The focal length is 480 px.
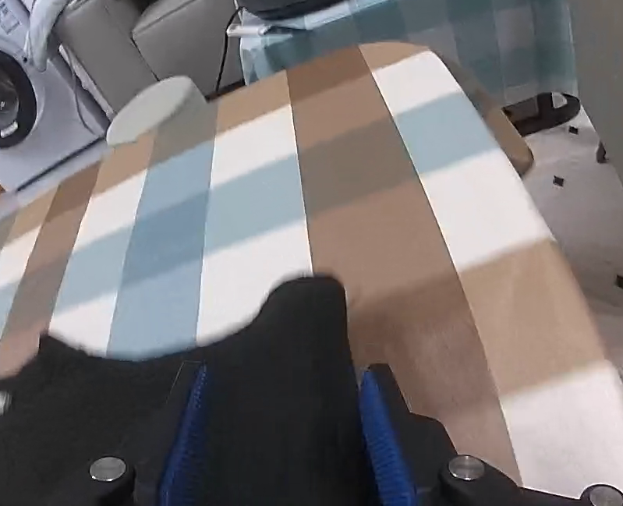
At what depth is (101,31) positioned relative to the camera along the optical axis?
1.258 meters

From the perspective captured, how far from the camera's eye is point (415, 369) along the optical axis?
0.615 feet

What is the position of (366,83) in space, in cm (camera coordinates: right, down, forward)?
(4.2, -12.7, 34.1)

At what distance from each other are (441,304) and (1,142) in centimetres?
205.1

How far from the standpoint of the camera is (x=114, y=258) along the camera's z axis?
327 mm

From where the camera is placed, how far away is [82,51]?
130.0cm

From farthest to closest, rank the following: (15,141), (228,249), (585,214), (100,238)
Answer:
(15,141) → (585,214) → (100,238) → (228,249)

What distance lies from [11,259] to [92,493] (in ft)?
1.429

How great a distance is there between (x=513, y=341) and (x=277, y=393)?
0.314 ft

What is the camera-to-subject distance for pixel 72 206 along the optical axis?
1.369 ft

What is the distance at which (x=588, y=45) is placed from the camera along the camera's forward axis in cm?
57.4

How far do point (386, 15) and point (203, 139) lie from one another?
46.0 centimetres

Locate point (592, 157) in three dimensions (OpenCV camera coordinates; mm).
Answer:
(543, -185, 790)

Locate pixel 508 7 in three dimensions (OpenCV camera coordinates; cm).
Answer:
(33.6, -41.1, 67.7)

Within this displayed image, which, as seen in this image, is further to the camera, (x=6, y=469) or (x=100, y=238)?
(x=100, y=238)

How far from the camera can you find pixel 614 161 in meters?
0.605

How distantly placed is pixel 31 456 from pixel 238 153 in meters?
0.252

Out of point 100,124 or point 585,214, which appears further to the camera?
point 100,124

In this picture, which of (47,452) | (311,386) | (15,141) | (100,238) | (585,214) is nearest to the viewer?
(311,386)

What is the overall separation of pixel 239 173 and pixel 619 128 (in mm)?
539

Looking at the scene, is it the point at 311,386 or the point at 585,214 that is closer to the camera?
the point at 311,386

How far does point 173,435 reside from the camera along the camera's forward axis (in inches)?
3.43

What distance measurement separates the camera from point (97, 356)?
25.9cm
